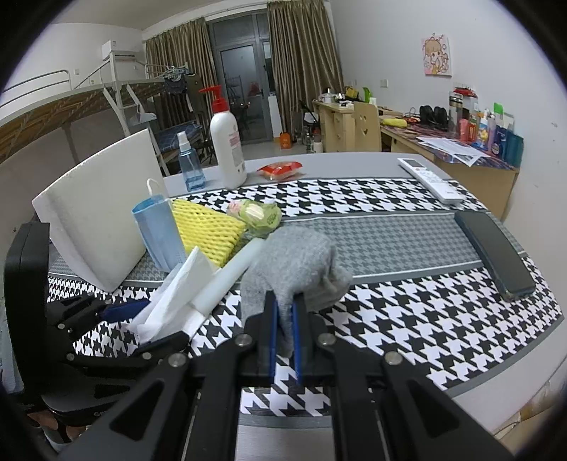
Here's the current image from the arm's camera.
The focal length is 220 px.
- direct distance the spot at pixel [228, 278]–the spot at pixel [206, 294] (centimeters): 2.8
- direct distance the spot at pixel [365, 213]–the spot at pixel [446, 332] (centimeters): 18.9
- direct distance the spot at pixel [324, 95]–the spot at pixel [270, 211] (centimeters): 295.0
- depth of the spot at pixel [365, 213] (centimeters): 28.2
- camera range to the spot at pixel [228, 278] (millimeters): 208
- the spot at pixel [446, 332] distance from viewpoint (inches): 5.3
